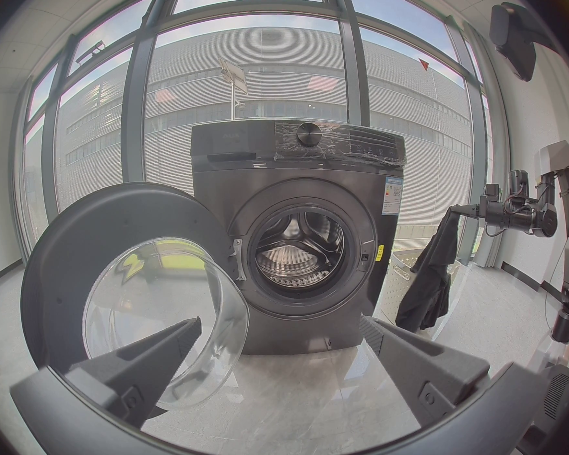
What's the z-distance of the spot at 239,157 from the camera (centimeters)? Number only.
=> 39
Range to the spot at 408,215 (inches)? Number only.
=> 46
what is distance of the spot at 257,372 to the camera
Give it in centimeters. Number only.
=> 51
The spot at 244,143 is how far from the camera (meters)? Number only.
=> 0.38
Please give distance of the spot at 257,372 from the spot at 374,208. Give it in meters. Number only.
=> 0.71
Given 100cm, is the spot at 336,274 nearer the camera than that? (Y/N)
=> Y
